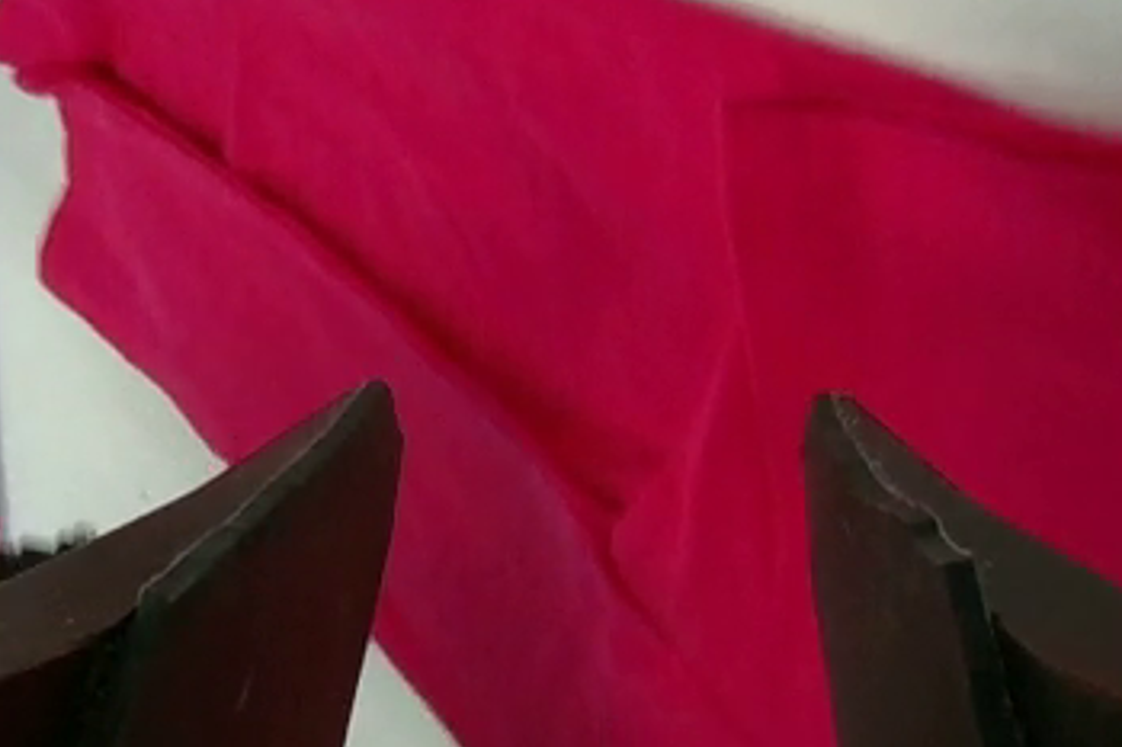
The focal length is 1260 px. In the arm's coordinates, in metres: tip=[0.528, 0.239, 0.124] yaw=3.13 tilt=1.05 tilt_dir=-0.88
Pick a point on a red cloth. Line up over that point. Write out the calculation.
Red cloth: at (972, 293)
Going straight down, the gripper lands at: (1009, 327)
Offset right in the image ≈ -0.007 m
Offset up in the image ≈ 0.004 m
Image right, in the arm's axes = (cos(yaw), sin(yaw)) = (cos(3.13), sin(3.13)) = (-1.000, 0.012)
Image up, in the arm's axes = (-sin(yaw), cos(yaw)) = (-0.012, -1.000)
Move = offset right * image right + offset up * image up = -0.007 * (-1.000, 0.012) + 0.004 * (-0.012, -1.000) = (0.007, -0.004) m
New position = tip + move = (0.528, 0.239) + (0.007, -0.004) = (0.535, 0.235) m
Distance to move = sqrt(0.007^2 + (-0.004)^2) = 0.008 m
Lined up already (within 0.02 m)? 0.008 < 0.02, so yes
